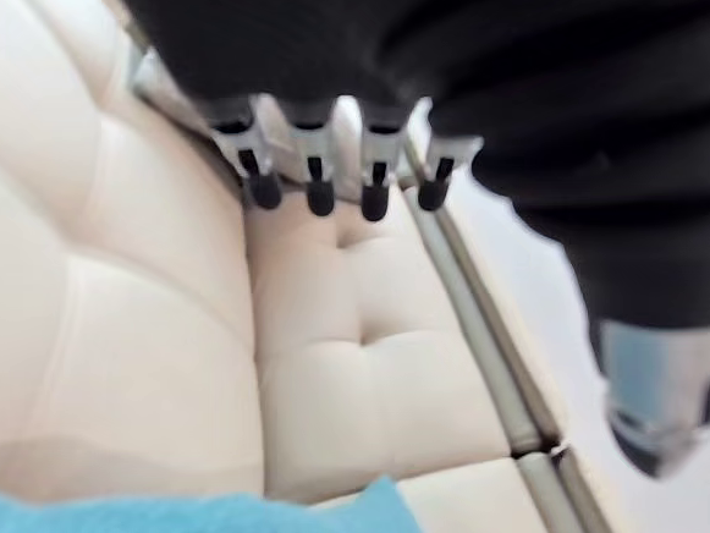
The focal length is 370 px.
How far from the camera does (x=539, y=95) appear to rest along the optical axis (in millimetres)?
77

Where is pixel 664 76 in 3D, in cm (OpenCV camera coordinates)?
(5.5, -3.4, 6.7)

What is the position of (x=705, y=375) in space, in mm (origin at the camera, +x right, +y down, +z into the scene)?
(123, 38, 126)

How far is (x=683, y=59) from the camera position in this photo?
0.06 m

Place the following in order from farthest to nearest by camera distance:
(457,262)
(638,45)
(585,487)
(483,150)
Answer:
(457,262) > (585,487) > (483,150) > (638,45)

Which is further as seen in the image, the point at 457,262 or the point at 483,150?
the point at 457,262

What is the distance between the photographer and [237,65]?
0.07 m

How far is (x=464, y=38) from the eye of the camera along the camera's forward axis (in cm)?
6.2

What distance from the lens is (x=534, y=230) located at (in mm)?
114

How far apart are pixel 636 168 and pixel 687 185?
0.01 meters

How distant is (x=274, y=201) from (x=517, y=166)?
106mm

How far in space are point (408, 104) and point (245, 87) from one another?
3.3cm

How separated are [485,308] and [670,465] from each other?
557mm

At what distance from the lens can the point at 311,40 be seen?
0.213 feet

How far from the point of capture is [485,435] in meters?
0.53

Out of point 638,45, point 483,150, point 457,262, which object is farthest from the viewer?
point 457,262

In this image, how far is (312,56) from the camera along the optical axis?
6.9cm

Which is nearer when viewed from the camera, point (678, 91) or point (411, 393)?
point (678, 91)

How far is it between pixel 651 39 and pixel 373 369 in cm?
51.8

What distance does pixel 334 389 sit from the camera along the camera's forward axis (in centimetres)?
50.0

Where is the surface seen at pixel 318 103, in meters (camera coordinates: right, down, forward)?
(-0.008, -0.035, 0.082)

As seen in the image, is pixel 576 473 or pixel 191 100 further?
pixel 576 473

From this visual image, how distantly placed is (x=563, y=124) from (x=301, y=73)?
0.182 ft
